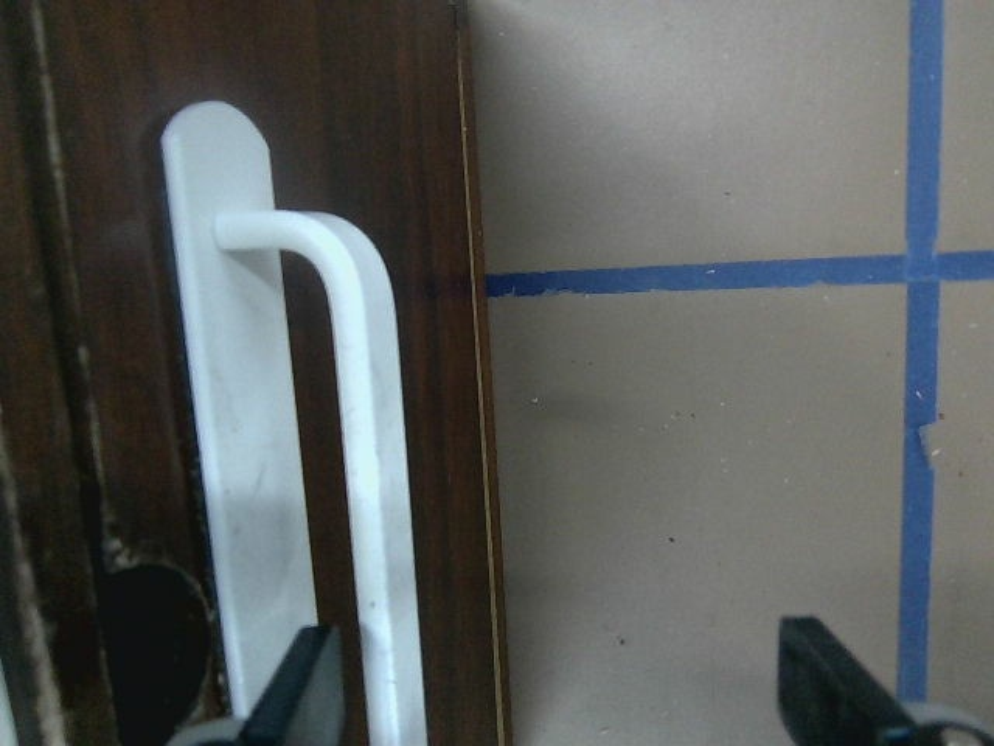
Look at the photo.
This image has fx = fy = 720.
Question: How much should the hand move in the plane at right angles to the fingers to point right at the white bar handle near [367, 468]? Answer in centimetres. Roughly is fine.
Answer: Left: 4cm; up: 4cm

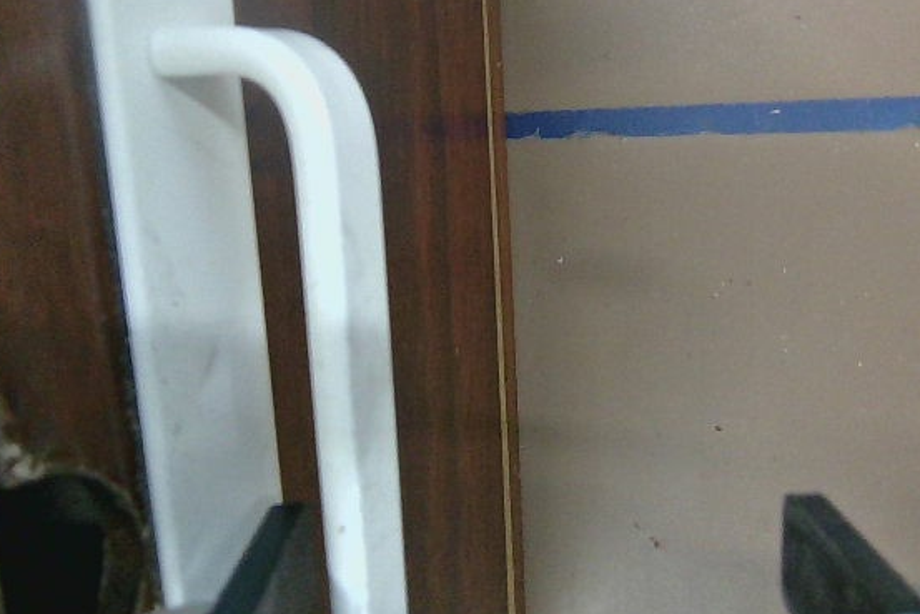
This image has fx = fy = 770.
Question: How much should the hand move in the plane at right angles to the fingers to point right at the white bar handle near [335, 335]? Answer in centimetres. Roughly is fine.
Answer: Left: 3cm; up: 5cm

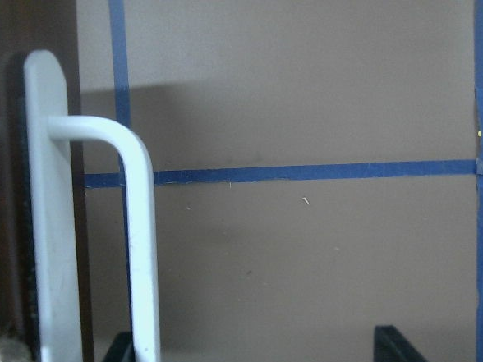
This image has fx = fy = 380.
Question: How much should the hand move in the plane at right angles to the fingers to point right at the handle near [144, 272]? Answer in centimetres. Roughly is fine.
Answer: Left: 4cm; up: 4cm

